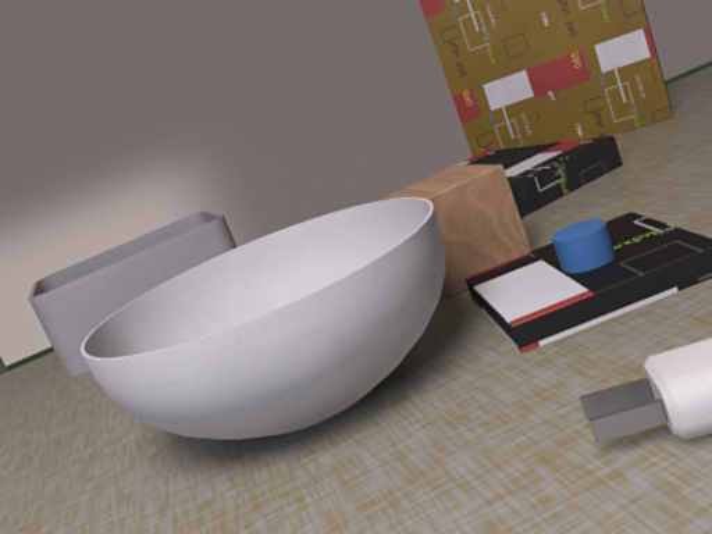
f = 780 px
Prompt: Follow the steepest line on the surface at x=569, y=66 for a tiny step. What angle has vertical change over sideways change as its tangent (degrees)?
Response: about 90°

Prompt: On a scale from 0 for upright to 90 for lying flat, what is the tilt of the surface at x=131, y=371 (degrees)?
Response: about 1°

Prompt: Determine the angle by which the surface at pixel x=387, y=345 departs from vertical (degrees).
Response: about 33°

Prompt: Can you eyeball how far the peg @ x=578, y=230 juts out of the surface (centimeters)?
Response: about 1.3 cm

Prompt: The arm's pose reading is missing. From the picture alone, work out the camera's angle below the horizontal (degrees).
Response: about 13°

